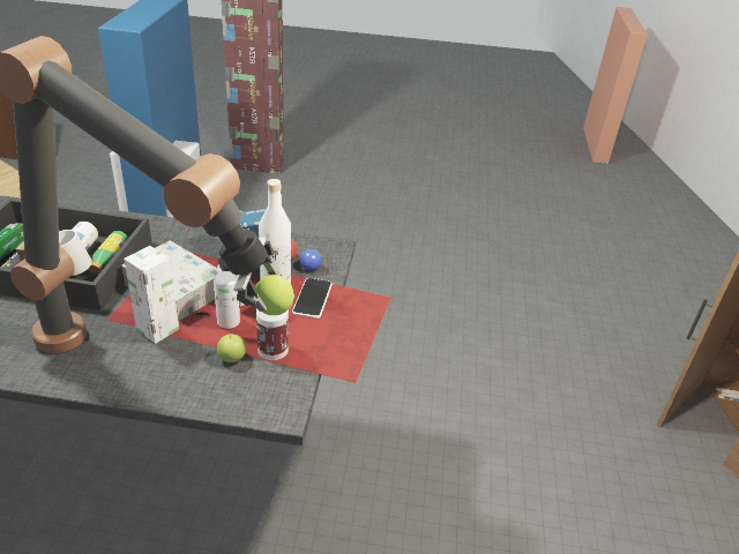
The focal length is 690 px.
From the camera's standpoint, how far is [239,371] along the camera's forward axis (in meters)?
1.494

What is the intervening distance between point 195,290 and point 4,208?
0.642 meters

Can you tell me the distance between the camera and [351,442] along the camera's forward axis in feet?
7.476

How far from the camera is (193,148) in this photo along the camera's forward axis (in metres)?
2.810

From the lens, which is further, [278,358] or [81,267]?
[81,267]

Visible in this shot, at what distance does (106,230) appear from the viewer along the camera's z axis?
1848 millimetres

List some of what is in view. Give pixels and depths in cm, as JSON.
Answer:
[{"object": "box", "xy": [151, 293], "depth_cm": 146.7}, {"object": "phone", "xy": [312, 298], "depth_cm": 169.9}, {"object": "bottle", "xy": [106, 252], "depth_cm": 172.1}]

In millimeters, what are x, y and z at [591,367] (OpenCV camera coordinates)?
(844, 345, 2653)

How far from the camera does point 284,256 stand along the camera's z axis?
1.648 m

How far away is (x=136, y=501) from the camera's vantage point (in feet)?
6.697

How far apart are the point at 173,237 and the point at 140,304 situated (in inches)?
16.66

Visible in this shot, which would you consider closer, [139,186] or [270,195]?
[270,195]

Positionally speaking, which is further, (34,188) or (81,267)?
(81,267)

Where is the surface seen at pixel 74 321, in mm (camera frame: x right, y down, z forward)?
(-665, 100, 1533)

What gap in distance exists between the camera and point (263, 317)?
146.1 cm

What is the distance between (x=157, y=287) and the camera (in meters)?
1.474

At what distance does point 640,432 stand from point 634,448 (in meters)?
0.084

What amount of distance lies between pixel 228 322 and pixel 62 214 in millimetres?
627
